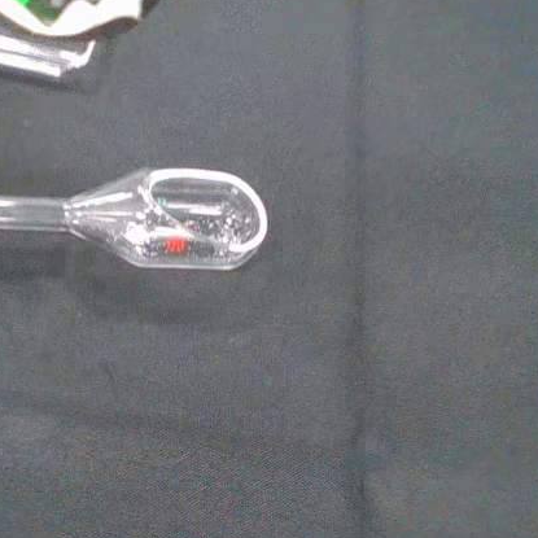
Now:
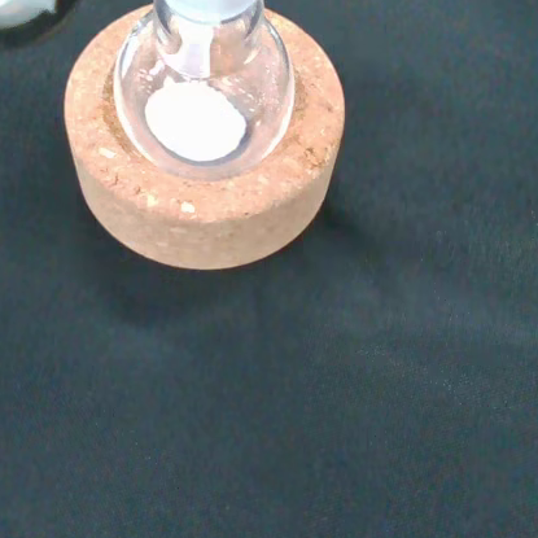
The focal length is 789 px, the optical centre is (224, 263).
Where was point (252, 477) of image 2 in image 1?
out of view
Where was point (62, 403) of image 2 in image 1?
out of view
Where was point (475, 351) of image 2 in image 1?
out of view
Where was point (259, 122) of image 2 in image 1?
out of view
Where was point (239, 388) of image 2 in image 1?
out of view
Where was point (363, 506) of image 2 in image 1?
out of view
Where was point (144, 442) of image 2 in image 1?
out of view
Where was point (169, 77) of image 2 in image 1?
out of view
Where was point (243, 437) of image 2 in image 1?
out of view
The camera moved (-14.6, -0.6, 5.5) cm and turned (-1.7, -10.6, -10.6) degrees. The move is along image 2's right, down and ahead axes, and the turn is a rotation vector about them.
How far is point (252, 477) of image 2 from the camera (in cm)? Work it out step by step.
In image 1: out of view, so can't triangulate
Depth ≈ 20.4 cm
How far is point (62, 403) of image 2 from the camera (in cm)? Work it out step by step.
In image 1: out of view, so can't triangulate
Depth ≈ 21.1 cm
